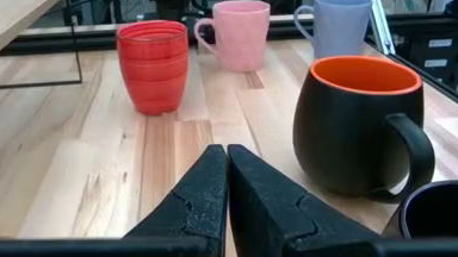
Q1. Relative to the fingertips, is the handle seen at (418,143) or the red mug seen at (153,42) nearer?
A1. The handle.

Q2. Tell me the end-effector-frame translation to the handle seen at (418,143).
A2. Right by 14.4 cm, down by 6.4 cm and forward by 13.8 cm.

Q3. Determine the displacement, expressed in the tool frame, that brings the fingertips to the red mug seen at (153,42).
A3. Left by 5.2 cm, down by 3.6 cm and forward by 33.0 cm.

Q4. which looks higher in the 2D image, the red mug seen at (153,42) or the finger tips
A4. The red mug seen at (153,42).

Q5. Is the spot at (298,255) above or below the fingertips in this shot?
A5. Below.

